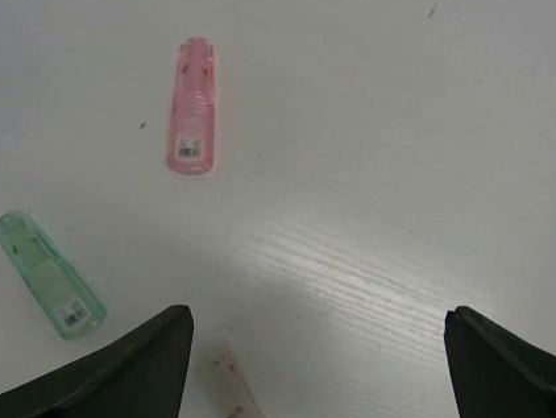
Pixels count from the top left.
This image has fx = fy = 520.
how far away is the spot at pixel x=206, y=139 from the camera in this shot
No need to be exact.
I'd say 32 cm.
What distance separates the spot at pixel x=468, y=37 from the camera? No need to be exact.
Looks like 34 cm.
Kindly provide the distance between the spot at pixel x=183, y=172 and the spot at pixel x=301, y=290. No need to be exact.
The distance is about 10 cm.
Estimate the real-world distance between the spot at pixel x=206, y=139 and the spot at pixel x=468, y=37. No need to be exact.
Roughly 19 cm.
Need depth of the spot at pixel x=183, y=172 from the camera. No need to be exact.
Around 33 cm.
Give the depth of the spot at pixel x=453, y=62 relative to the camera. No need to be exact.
About 34 cm from the camera.
